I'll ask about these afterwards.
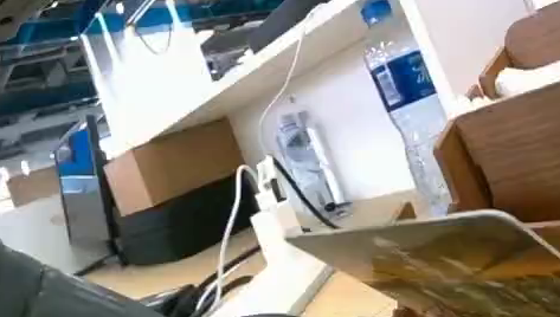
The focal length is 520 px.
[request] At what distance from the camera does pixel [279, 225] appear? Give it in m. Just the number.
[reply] 0.472
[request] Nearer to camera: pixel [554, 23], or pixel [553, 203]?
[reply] pixel [553, 203]
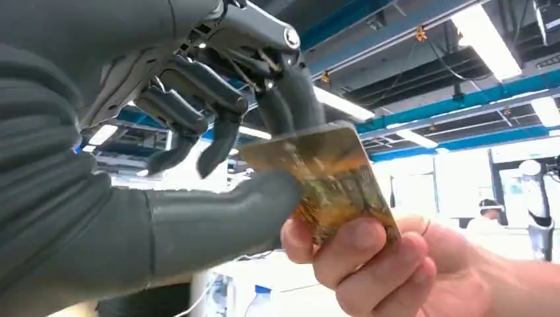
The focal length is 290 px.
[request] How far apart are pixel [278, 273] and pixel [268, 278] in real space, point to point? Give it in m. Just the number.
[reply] 0.018
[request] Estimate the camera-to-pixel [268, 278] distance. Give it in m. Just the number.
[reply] 0.393
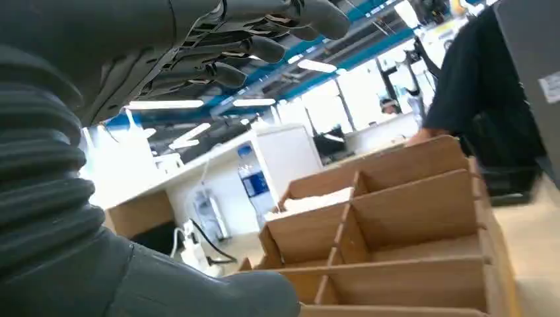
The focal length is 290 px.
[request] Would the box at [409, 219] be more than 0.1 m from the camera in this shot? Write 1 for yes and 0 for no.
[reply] 1
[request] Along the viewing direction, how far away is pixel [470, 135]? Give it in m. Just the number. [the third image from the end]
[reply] 0.220
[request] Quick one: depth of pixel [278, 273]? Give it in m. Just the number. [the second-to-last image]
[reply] 0.386
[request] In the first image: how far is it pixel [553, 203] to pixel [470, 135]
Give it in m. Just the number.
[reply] 0.043
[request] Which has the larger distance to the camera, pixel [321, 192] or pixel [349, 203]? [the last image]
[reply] pixel [321, 192]
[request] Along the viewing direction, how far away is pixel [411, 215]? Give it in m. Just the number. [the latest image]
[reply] 0.263
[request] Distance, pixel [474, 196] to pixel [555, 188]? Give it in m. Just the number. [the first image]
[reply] 0.032
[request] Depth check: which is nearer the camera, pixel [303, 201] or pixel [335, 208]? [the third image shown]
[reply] pixel [335, 208]
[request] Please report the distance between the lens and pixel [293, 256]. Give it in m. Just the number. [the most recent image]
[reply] 0.325
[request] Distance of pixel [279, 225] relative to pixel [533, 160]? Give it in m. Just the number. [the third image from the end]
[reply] 0.292
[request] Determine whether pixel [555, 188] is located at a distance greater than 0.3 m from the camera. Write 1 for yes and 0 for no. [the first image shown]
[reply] 0
